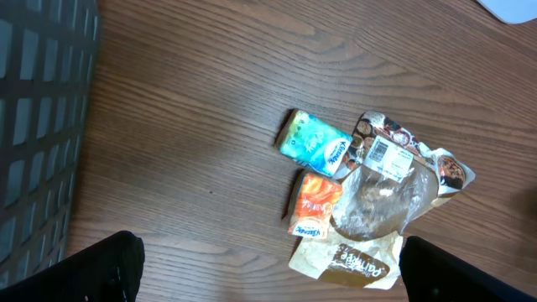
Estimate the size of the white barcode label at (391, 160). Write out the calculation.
Physical size ≈ 4.8 cm
Endpoints: (370, 150), (408, 169)
Size in pixels = √((408 − 370)² + (169 − 150)²) = 42 px
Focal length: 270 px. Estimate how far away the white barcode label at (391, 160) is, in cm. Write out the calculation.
Depth = focal length × physical size / size in pixels = 270 × 4.8 / 42 = 30.9 cm
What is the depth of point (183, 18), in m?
0.28
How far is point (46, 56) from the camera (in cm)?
16.6
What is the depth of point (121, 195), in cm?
30.6
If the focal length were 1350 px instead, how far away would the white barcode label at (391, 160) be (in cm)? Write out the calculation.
Depth = focal length × physical size / size in pixels = 1350 × 4.8 / 42 = 154.3 cm
